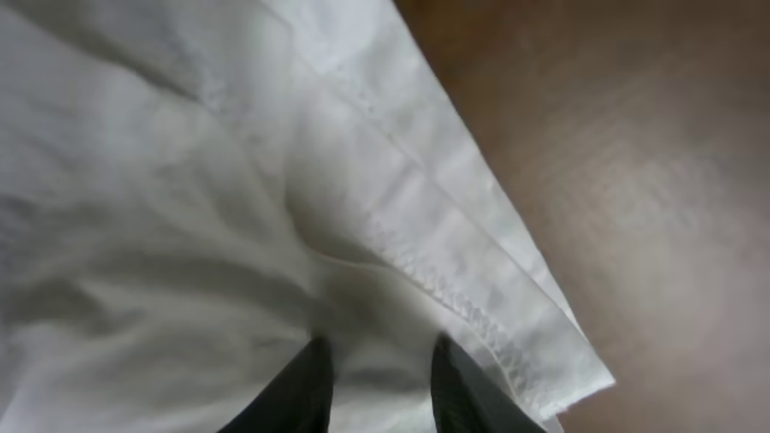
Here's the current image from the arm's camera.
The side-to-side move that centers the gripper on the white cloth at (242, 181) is 28 mm to the left.
